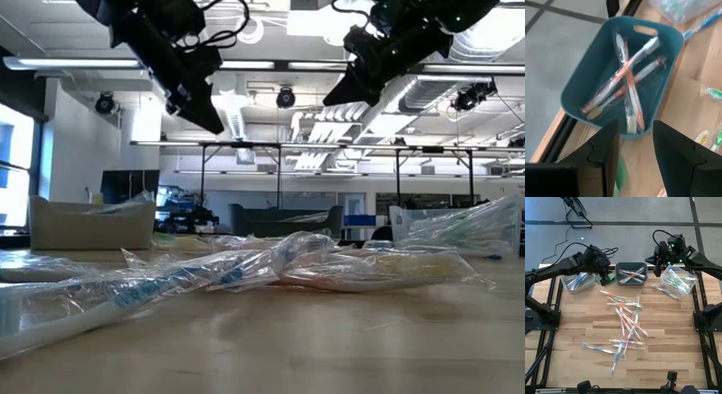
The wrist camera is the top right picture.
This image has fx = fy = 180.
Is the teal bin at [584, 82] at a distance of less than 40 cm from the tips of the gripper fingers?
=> Yes
